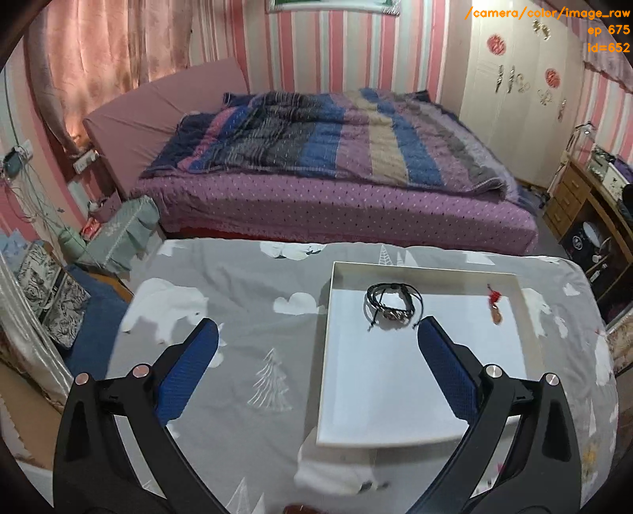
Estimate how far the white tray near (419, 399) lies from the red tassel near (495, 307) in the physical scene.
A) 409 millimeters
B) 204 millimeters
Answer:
B) 204 millimeters
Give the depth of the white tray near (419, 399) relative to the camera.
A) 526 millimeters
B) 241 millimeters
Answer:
B) 241 millimeters
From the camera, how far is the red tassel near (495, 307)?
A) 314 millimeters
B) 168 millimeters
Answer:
A) 314 millimeters
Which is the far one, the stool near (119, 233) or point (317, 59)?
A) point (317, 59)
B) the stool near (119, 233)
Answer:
A) point (317, 59)
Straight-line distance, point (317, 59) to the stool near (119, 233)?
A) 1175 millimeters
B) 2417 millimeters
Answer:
B) 2417 millimeters
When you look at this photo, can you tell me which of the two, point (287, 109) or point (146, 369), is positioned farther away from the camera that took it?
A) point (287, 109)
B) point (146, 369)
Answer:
A) point (287, 109)
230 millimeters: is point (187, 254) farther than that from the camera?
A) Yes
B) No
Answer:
A) Yes
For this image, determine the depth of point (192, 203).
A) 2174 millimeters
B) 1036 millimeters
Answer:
B) 1036 millimeters
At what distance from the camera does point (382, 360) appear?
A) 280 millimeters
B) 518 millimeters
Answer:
A) 280 millimeters
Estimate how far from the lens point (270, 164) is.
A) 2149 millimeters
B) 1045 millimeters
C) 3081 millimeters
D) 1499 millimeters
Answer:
B) 1045 millimeters
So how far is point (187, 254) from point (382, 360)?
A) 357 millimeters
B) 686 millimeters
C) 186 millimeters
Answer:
A) 357 millimeters
